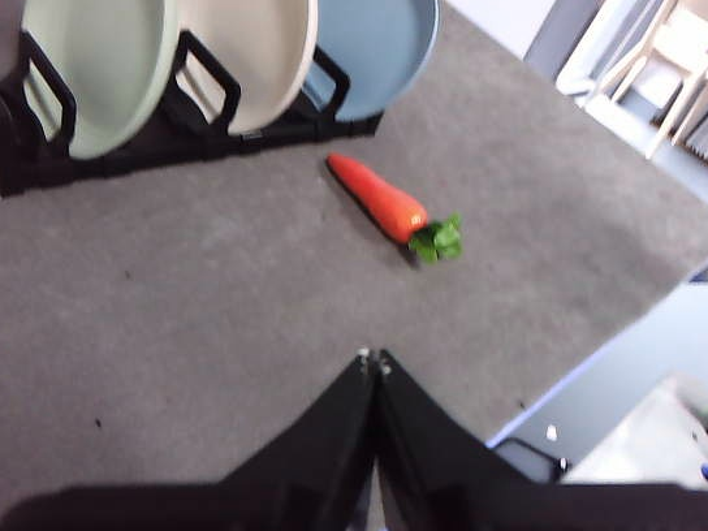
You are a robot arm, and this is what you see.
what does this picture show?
A gripper's view of a grey table with an orange-red carrot in front of a black rack of coloured plates.
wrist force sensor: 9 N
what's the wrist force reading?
The wrist force sensor reads 9 N.
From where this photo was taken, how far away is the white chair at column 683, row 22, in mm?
Looks like 2735 mm.
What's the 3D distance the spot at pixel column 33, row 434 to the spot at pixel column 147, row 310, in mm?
Roughly 111 mm.
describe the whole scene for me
A grey tabletop has a toy-looking orange-red carrot with a green top lying on it, and a black rack holding green, cream and blue plates stands behind it. The dark gripper fingers come in from the bottom of the frame. Past the table edge on the right there's a pale chair and some blurry clutter.
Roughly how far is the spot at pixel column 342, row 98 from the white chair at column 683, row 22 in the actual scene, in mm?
My estimate is 2790 mm.
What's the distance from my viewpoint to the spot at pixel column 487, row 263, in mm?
Its depth is about 613 mm.
